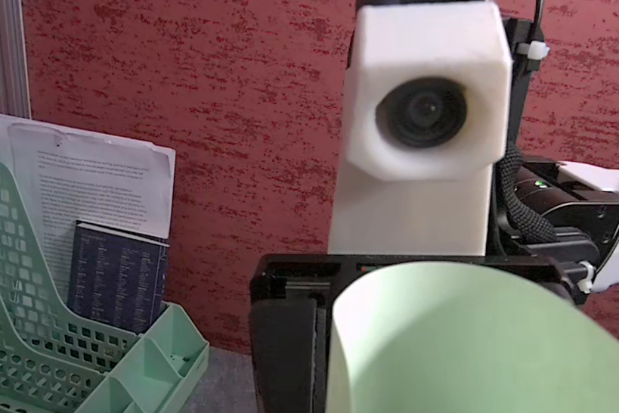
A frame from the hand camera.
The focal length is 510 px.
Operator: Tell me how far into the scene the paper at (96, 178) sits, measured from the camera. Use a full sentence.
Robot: The camera is separated from the paper at (96, 178) by 69.4 cm.
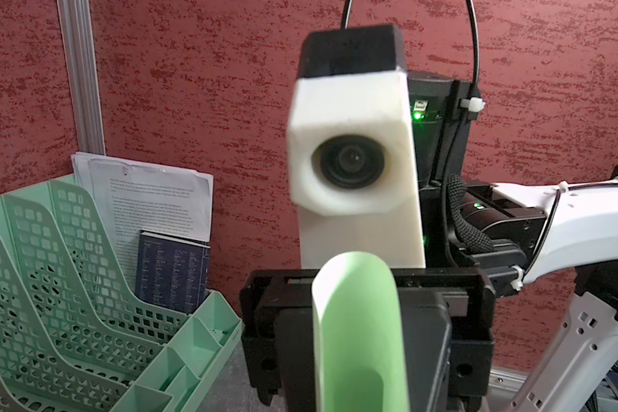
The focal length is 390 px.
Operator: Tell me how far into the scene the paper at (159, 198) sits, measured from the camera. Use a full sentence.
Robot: The camera is separated from the paper at (159, 198) by 70.1 cm.
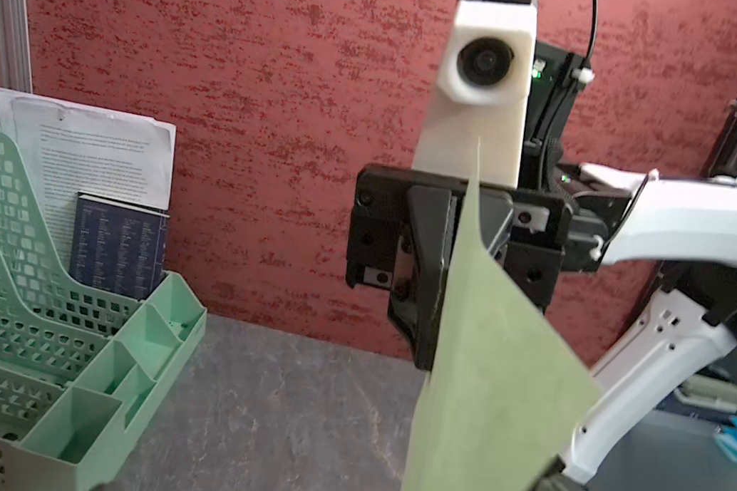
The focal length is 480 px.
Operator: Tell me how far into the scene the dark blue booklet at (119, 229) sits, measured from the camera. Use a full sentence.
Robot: The camera is separated from the dark blue booklet at (119, 229) by 69.3 cm.
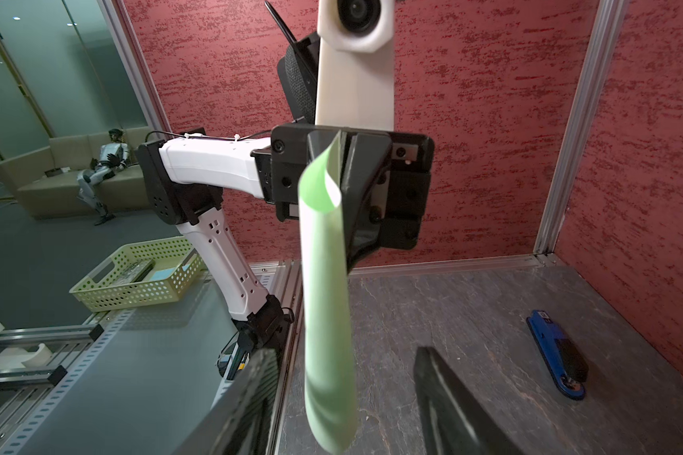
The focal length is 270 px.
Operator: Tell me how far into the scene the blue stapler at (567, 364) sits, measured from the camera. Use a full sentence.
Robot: The camera is separated from the blue stapler at (567, 364) by 45.9 cm.
